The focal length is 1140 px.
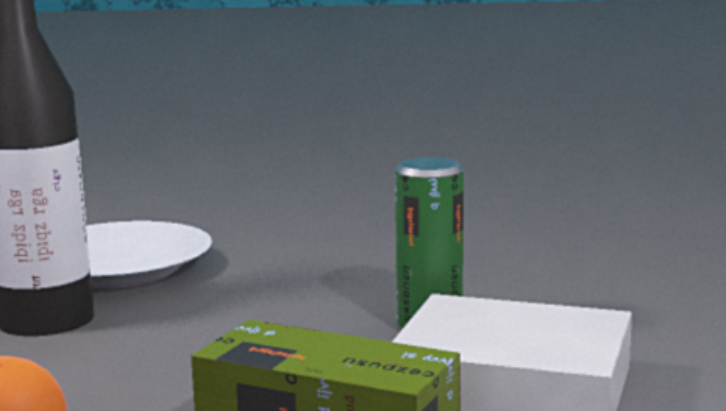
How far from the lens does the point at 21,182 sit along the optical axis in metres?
0.88

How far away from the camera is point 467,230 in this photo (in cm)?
117.9

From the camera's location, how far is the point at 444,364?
66.3 cm

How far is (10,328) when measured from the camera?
0.92m

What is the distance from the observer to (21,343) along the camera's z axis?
903mm

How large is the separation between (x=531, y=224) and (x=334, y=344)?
0.54 meters

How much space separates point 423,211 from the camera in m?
0.86

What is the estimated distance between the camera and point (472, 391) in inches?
29.07

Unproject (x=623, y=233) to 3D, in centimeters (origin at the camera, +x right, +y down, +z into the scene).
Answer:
(26.6, 2.9, 115.6)

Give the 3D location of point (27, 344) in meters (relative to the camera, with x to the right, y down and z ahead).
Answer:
(-0.260, 0.108, 0.900)

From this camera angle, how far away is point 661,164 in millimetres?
1451

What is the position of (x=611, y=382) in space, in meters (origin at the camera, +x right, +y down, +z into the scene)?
(0.156, 0.111, 0.708)

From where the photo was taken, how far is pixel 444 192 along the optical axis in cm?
86.0
